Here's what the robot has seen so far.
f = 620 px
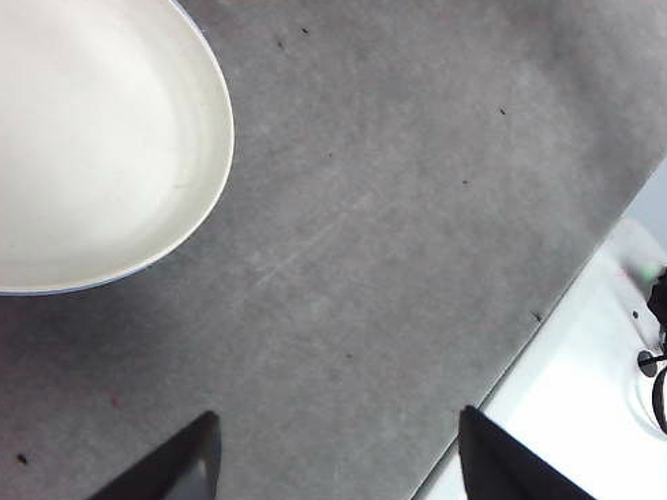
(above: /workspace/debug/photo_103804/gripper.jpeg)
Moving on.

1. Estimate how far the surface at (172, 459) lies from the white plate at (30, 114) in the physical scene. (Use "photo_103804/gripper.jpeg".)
Approximately 26.3 cm
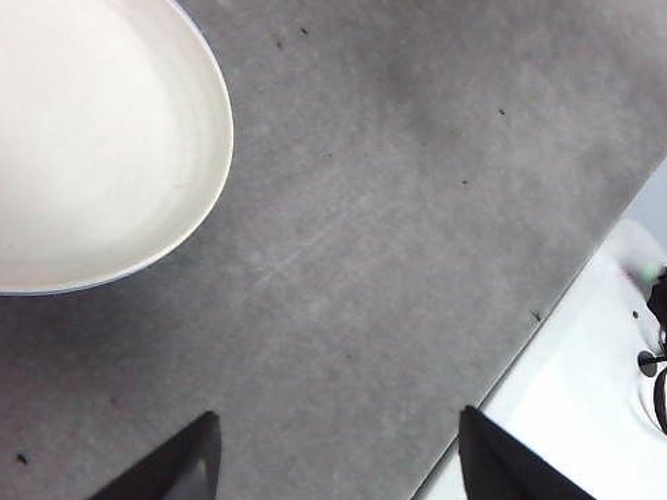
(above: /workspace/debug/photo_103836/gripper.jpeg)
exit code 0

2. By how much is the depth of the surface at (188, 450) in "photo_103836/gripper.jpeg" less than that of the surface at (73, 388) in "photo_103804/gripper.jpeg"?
18.0 cm
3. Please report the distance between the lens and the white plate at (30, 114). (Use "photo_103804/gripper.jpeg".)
Approximately 30.9 cm
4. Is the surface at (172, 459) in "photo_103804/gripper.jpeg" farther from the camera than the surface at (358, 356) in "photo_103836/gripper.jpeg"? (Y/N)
N
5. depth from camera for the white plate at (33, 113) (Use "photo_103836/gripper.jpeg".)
Approximately 30.9 cm
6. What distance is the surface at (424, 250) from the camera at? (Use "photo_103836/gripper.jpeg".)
Approximately 40.1 cm
